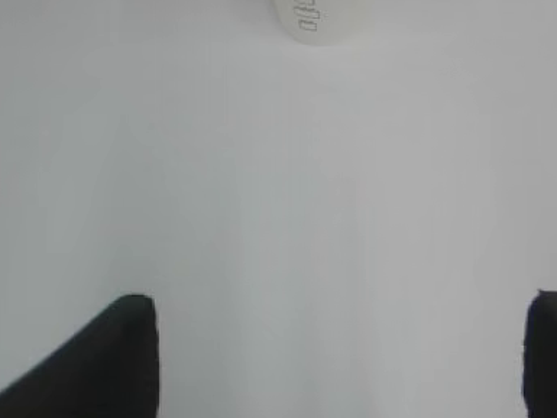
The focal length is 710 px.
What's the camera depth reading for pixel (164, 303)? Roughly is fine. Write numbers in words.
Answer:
Fifteen inches
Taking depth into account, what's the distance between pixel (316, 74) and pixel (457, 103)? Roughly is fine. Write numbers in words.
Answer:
Four inches
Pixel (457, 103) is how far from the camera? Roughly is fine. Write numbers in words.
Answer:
Seventeen inches
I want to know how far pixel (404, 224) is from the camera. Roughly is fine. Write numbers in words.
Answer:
Sixteen inches
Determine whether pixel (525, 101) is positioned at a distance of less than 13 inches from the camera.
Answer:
No
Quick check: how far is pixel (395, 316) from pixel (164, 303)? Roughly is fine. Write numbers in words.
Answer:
Five inches
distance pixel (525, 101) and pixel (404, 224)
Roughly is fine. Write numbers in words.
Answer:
Five inches
